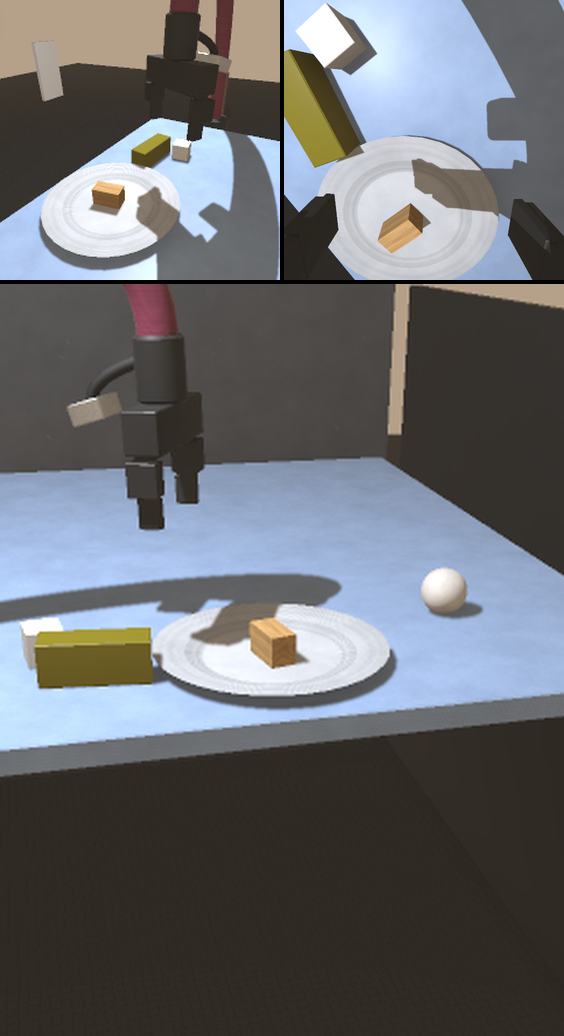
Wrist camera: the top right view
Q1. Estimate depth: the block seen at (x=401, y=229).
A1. 25.3 centimeters

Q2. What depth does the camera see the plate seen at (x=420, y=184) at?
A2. 27.2 centimeters

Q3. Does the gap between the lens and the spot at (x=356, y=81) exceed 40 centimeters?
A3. no

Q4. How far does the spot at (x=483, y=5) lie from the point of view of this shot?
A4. 20.7 centimeters

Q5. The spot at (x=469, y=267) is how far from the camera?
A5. 30.3 centimeters

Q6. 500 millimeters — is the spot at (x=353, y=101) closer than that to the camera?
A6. yes

